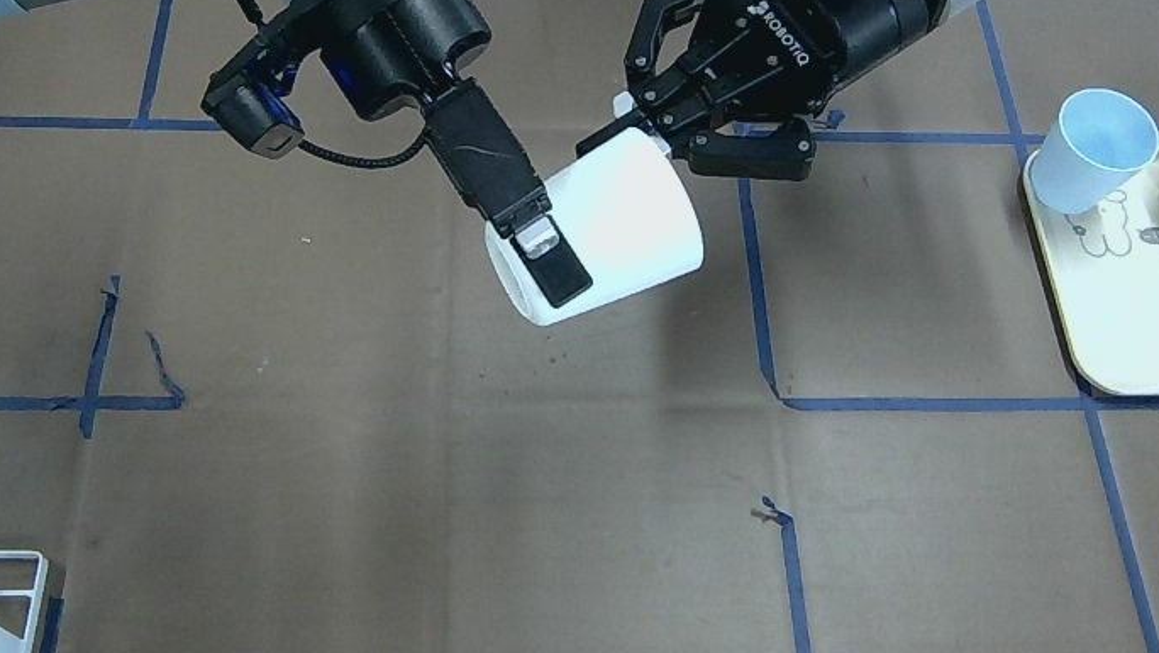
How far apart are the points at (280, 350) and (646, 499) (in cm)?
28.6
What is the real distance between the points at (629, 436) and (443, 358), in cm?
14.7
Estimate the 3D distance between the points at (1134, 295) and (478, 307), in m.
0.511
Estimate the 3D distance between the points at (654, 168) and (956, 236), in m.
0.490
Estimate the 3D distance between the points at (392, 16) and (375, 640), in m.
0.440
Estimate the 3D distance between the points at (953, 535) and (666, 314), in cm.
25.4
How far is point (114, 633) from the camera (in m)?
0.766
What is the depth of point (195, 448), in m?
0.828
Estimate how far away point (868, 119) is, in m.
0.994
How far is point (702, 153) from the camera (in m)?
0.560
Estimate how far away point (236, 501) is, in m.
0.811
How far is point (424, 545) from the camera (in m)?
0.800
